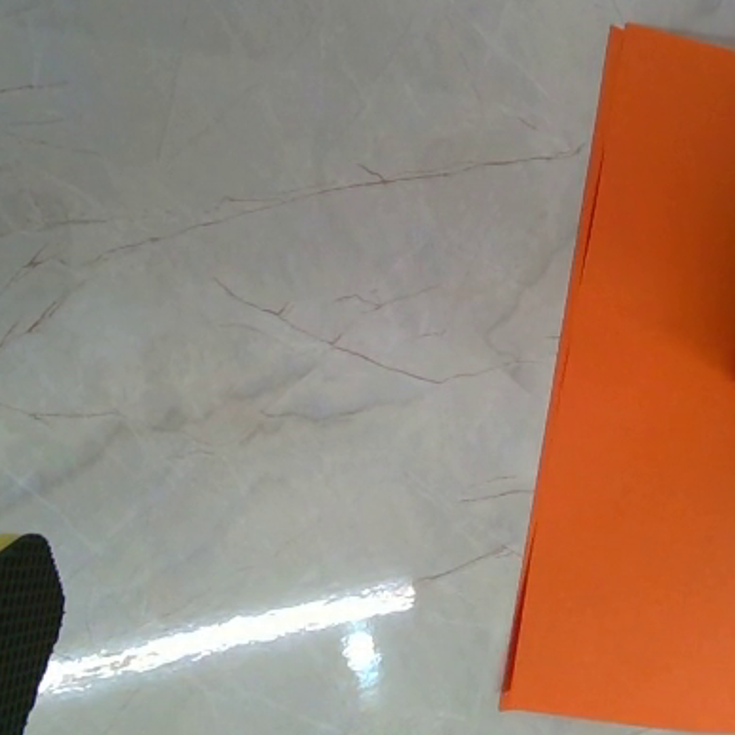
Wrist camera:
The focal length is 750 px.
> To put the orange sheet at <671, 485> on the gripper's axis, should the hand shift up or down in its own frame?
Down.
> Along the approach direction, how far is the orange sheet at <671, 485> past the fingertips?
Around 104 mm.
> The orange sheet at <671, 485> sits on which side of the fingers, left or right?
Right.
